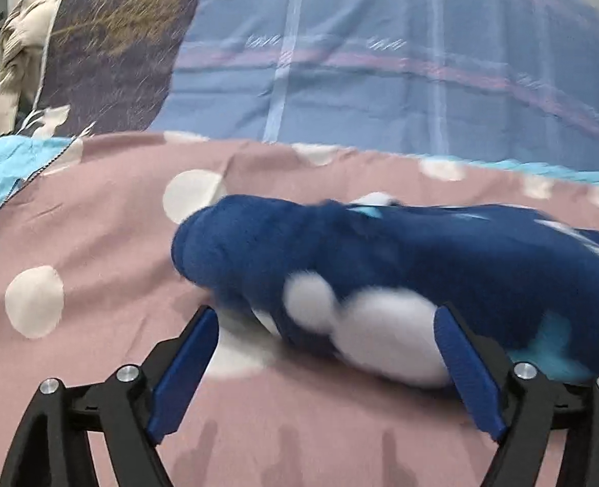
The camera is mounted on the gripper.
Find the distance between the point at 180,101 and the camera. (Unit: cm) 56.2 cm
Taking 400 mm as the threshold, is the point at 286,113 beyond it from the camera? yes
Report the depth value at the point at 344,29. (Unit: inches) 20.6 in
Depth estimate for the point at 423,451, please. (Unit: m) 0.140 m
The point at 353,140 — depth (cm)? 53.9 cm
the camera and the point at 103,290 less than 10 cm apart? no
